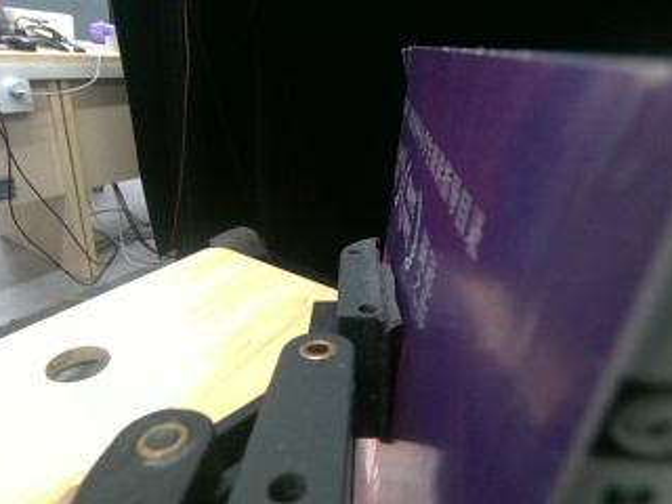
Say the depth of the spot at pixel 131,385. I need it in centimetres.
About 39.1 centimetres.
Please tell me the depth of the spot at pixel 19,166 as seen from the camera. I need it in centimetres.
Around 136.8 centimetres.
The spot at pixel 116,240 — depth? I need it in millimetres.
The camera is 1907 millimetres from the spot at pixel 116,240.
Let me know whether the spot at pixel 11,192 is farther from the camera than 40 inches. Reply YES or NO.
YES
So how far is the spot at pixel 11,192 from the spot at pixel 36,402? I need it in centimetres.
Roughly 126.0 centimetres in a straight line.
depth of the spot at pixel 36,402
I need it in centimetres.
Its depth is about 36.8 centimetres.
